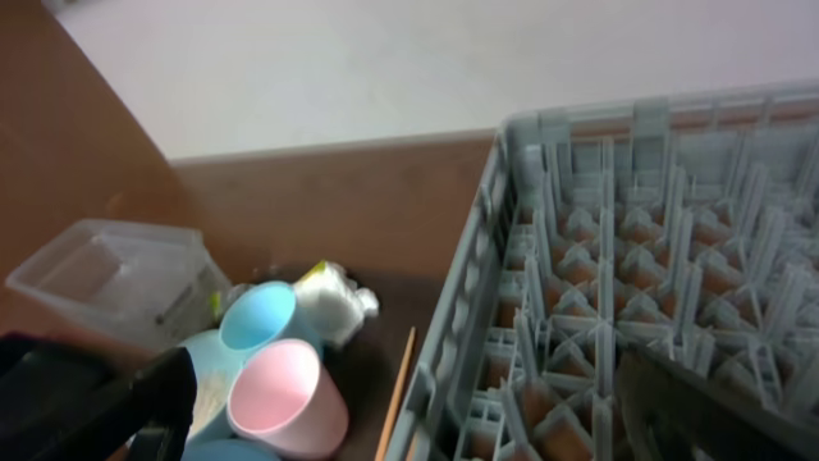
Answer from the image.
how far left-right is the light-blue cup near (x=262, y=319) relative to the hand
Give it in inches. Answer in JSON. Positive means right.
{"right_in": -5.5}
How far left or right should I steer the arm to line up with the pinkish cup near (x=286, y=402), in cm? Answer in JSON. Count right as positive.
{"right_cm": -9.8}
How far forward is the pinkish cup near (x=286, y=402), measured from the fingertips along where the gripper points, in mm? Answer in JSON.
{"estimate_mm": 174}
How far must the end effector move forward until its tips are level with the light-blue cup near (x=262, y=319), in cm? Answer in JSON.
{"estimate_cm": 25.8}
